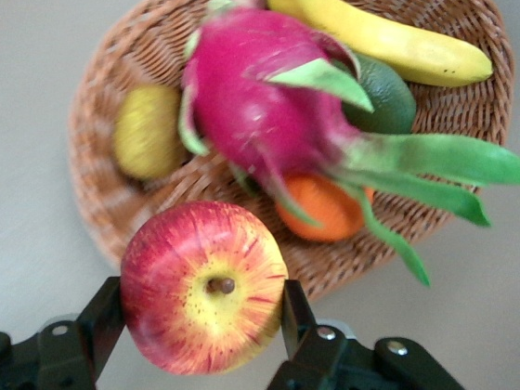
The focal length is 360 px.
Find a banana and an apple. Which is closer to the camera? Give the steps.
Banana: pixel (430, 58), depth ≈ 27.7 cm
Apple: pixel (202, 278), depth ≈ 13.5 cm
Comparison: 13.5 < 27.7
Closer to the camera: apple
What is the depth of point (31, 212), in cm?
29.0
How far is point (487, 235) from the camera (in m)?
0.35
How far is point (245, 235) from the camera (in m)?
0.14
